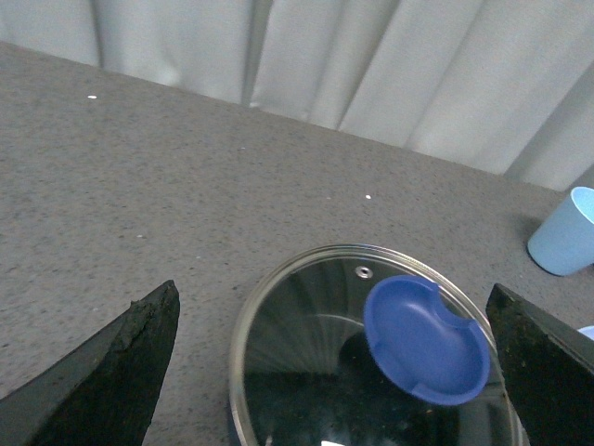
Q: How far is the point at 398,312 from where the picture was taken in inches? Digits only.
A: 6.8
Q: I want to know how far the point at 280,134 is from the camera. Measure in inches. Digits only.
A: 18.7
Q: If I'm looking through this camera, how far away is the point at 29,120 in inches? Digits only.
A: 14.9
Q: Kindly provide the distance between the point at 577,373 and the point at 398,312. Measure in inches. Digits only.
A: 4.1
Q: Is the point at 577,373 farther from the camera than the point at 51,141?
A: No.
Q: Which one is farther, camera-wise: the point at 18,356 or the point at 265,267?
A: point at 265,267
